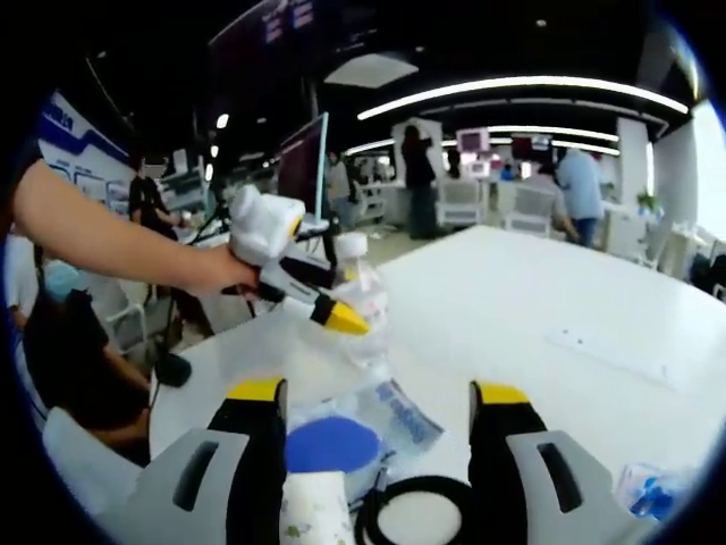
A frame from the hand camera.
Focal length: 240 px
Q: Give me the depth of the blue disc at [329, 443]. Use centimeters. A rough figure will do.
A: 20cm
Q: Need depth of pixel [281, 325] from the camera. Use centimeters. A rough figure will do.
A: 43cm
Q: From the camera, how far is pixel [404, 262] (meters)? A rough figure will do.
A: 0.65m
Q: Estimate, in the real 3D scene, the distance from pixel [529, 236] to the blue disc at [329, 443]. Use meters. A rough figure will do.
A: 0.91m
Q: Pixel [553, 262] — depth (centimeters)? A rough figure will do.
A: 54cm
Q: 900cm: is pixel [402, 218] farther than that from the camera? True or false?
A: false
